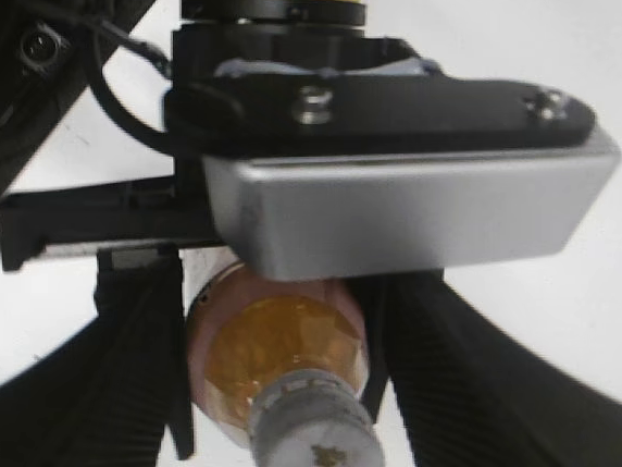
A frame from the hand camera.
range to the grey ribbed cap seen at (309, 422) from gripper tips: 1.0 inches
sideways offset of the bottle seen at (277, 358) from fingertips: left: 0.1 inches
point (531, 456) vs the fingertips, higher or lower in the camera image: lower
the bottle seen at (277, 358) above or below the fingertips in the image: below
